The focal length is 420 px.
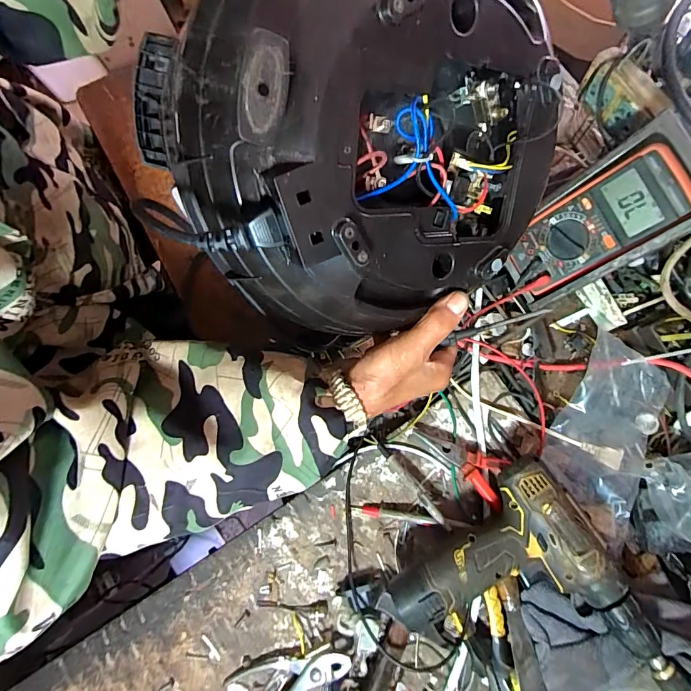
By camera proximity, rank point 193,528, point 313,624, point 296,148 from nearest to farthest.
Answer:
point 296,148, point 193,528, point 313,624

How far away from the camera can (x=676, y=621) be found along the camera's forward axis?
381 millimetres

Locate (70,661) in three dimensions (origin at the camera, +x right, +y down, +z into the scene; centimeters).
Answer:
(-28.4, 32.7, 47.8)

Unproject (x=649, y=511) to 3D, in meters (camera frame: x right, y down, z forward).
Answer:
(0.323, 0.174, 0.433)

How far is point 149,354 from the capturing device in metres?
0.393

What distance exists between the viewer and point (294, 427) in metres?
0.324

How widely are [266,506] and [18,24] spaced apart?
0.463 meters

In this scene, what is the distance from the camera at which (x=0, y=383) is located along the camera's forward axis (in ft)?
0.963

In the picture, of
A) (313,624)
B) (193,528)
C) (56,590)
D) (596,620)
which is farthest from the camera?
(313,624)

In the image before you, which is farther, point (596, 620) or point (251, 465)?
point (596, 620)

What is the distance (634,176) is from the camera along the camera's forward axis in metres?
0.390

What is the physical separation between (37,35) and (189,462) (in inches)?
12.71

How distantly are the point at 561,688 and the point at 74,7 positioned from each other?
0.672 metres

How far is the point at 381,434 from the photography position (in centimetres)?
49.8

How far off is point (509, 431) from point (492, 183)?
0.929 ft

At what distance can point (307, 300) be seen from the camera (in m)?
0.291

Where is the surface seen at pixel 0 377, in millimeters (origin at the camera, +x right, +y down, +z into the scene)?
(-227, 20, 295)

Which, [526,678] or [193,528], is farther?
[526,678]

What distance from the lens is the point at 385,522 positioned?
46.2 centimetres

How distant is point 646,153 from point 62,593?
23.28 inches

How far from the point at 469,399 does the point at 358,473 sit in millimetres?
152

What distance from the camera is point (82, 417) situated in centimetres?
31.3
